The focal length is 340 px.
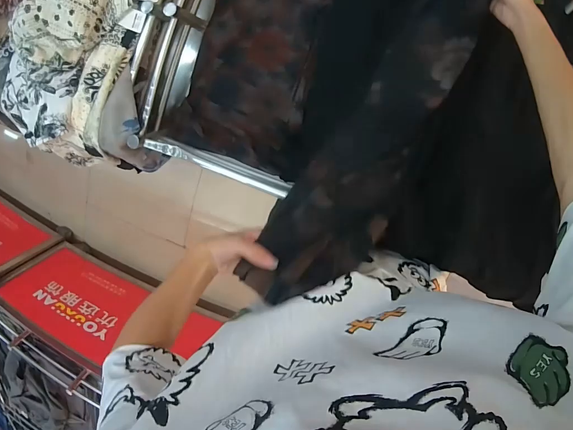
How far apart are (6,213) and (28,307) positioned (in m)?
0.85

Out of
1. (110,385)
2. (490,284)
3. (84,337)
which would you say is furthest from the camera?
(84,337)

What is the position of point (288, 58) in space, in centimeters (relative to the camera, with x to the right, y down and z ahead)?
(0.3, -28.9, 58.8)

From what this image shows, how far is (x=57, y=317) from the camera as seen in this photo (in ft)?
3.55

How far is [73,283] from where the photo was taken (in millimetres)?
1306

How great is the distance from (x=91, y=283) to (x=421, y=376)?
1504 millimetres

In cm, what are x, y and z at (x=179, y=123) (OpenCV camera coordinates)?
(-21.6, -17.9, 64.8)

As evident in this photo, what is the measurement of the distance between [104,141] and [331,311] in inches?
18.25

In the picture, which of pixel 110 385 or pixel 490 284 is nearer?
pixel 110 385

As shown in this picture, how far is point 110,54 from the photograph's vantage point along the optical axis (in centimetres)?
50.2

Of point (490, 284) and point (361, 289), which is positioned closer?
point (361, 289)

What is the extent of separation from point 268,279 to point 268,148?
0.908ft

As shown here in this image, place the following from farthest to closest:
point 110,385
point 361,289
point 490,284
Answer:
point 490,284 > point 361,289 > point 110,385

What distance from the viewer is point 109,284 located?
1412 mm

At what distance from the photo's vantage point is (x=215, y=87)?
0.62 meters

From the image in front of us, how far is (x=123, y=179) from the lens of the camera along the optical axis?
5.051ft

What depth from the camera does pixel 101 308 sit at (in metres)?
1.27

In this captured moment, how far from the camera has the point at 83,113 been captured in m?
0.52

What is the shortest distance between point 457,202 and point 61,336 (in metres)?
1.30

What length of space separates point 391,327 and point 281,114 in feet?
1.39

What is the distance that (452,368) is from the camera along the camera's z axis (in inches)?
9.40

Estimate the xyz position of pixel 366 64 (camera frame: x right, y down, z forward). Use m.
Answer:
(0.139, -0.258, 0.539)
